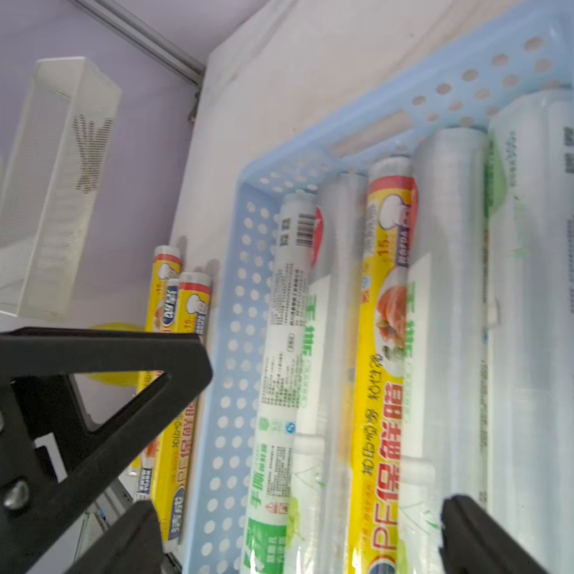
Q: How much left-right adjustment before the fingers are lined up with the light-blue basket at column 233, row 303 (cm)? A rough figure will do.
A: 6 to the left
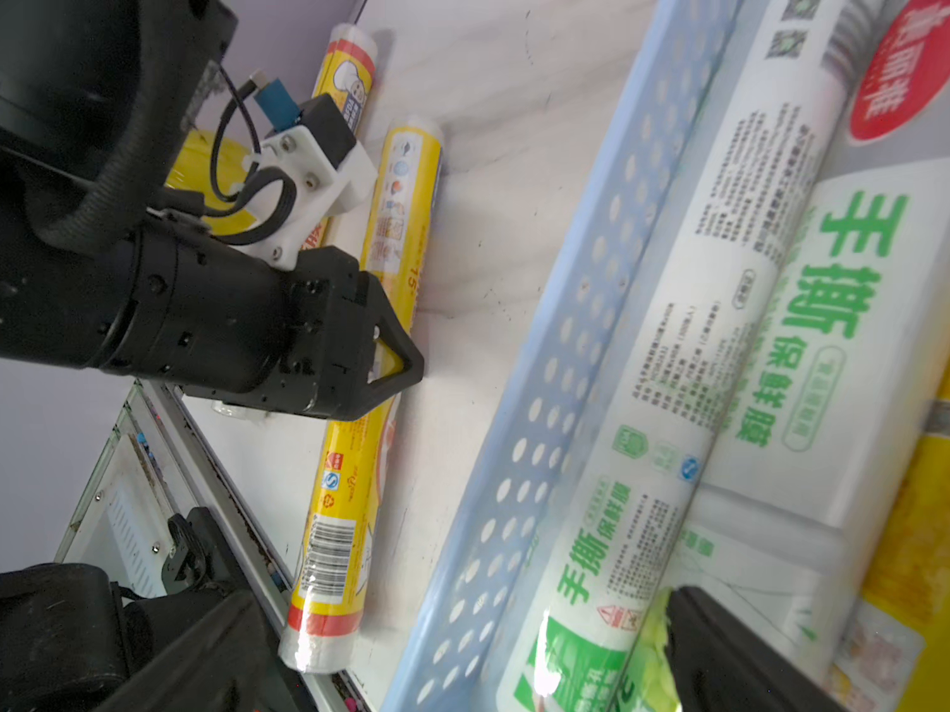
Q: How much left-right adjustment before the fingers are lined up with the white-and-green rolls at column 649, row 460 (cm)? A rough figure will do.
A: 7 to the right
